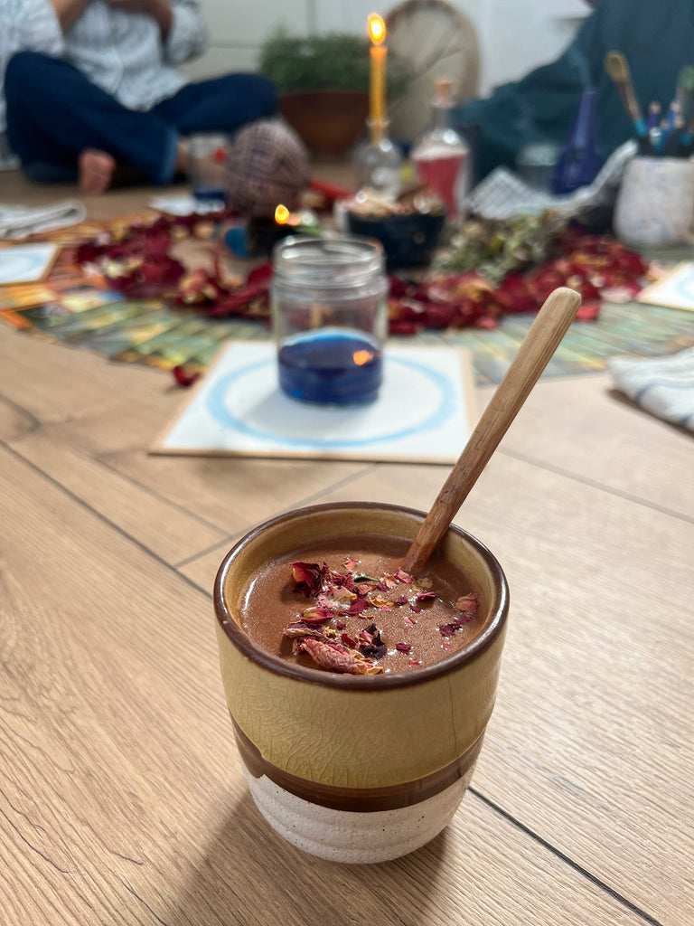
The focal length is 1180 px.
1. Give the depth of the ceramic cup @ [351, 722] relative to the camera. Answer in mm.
311mm
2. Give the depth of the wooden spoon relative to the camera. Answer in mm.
334mm
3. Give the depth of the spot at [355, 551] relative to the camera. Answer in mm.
345mm
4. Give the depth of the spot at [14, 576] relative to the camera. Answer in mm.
406mm
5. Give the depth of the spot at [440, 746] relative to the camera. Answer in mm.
317mm
